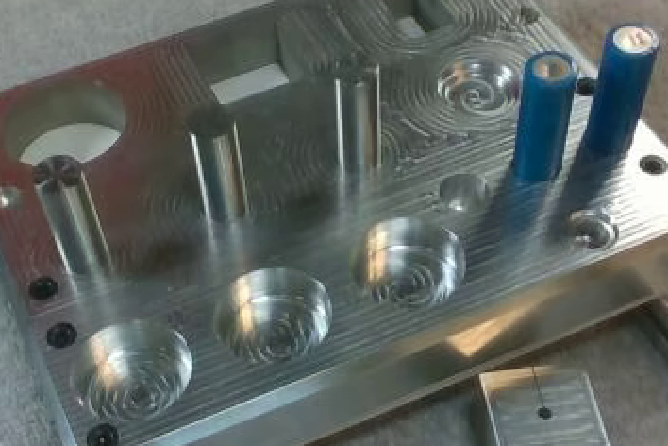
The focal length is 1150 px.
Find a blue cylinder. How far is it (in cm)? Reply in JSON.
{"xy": [550, 74], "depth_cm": 38.9}
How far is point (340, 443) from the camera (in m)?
0.431
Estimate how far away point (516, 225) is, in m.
0.412
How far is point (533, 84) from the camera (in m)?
0.391
